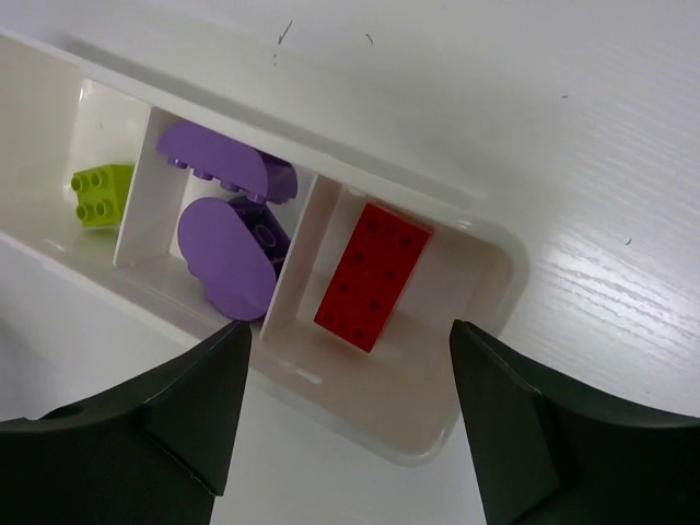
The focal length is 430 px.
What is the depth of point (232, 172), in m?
0.20
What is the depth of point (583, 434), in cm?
6.4
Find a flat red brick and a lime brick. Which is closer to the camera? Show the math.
Flat red brick: at (372, 273), depth: about 19.4 cm
Lime brick: at (98, 197), depth: about 23.9 cm
Depths: 19.4 < 23.9
Closer: flat red brick
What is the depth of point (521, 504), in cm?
8.8
